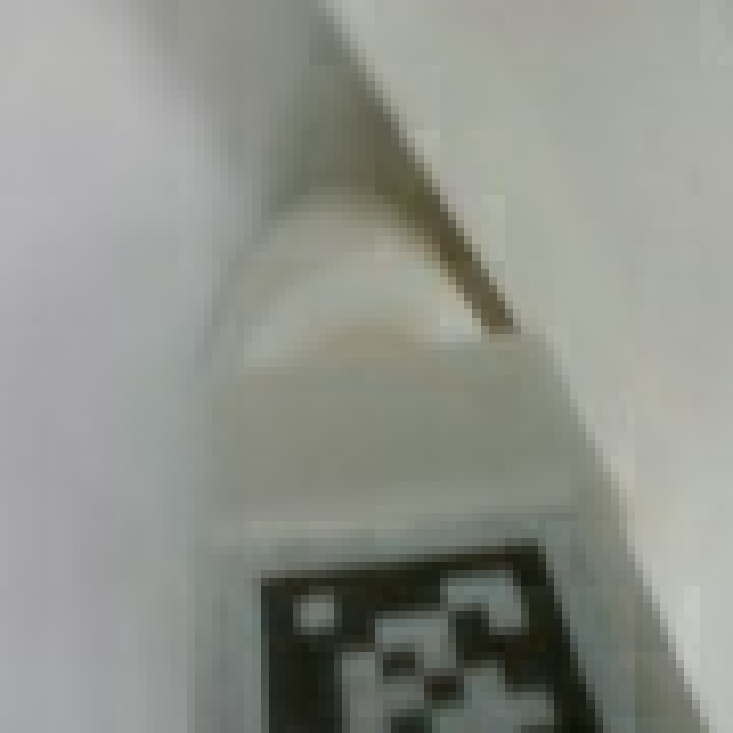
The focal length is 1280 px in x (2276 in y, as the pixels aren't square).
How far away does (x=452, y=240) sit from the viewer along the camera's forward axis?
0.13 m

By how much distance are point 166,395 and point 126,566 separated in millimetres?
12

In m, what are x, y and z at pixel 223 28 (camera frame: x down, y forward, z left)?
(-0.020, 0.140, 0.015)

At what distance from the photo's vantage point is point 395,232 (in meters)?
0.13

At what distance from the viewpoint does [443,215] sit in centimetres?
13.4

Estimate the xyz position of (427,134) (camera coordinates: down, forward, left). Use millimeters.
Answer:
(-12, 119, -6)

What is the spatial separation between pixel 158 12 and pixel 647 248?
54 mm

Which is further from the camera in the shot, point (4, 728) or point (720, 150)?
point (4, 728)

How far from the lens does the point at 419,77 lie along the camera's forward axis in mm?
118

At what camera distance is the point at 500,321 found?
0.416 feet

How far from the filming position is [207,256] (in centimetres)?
14.2

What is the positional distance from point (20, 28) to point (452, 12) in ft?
0.16

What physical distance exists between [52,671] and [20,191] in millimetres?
31

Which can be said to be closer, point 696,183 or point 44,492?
point 696,183

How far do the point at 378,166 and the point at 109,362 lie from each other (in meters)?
0.03

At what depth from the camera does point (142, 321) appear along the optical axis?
14.2cm

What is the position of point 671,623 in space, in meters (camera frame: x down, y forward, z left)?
(0.014, 0.127, -0.030)

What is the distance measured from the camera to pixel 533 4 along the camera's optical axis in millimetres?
119

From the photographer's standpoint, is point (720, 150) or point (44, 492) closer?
point (720, 150)

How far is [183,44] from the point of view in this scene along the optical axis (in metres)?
0.14

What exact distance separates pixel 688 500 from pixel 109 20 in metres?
0.07
